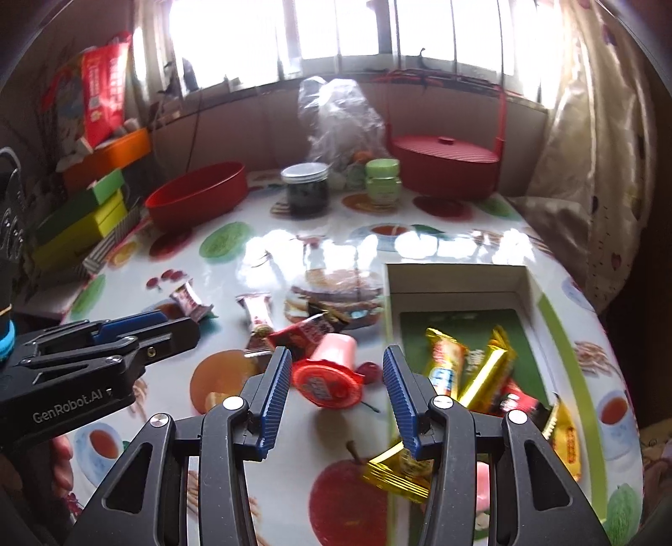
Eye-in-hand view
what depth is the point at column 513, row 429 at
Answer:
Approximately 5.6 cm
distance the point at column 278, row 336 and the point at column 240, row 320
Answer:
Approximately 5.9 cm
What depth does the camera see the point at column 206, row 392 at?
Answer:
Approximately 17.6 cm
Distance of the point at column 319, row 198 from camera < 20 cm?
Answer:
No
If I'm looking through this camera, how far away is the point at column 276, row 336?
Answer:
Approximately 19.1 cm
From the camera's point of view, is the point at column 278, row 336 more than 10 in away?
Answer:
No
